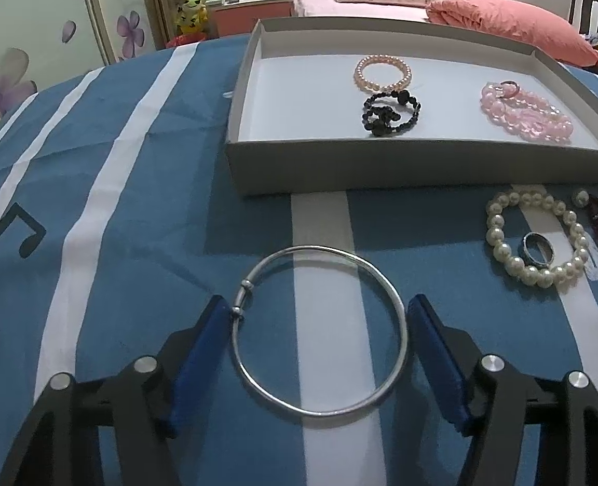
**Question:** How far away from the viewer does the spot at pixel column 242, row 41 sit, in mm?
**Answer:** 296 millimetres from the camera.

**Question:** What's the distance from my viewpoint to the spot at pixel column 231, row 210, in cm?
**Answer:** About 15.8 centimetres from the camera.

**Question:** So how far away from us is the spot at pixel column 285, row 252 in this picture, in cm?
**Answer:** Estimated at 14.2 centimetres.

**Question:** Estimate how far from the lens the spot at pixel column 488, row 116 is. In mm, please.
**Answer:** Looks like 201 millimetres.

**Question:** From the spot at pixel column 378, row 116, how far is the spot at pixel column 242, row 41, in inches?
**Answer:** Just about 8.4 inches.

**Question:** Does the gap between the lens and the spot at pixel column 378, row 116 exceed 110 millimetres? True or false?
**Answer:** True.

